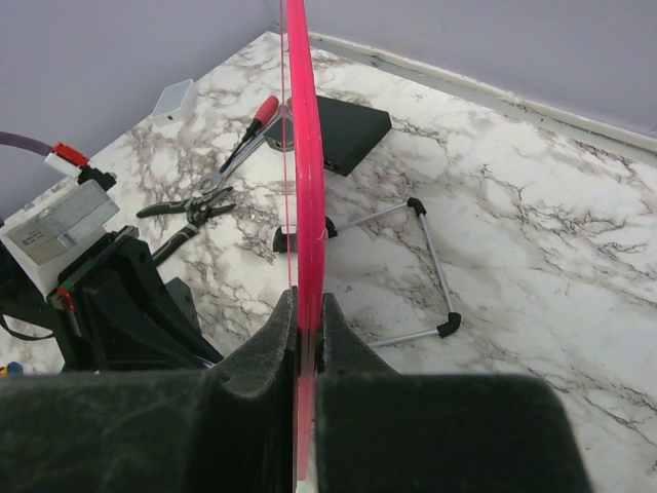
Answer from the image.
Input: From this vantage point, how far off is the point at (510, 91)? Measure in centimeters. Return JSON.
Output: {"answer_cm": 50.8}
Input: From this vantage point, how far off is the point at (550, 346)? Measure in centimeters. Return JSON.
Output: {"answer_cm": 31.7}
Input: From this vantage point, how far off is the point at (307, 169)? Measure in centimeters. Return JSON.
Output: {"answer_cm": 8.9}
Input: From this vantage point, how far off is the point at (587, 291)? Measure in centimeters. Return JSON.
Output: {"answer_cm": 33.2}
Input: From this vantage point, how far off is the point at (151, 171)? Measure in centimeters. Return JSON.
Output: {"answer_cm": 68.4}
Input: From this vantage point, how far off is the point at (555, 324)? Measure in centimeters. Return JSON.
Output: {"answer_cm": 32.6}
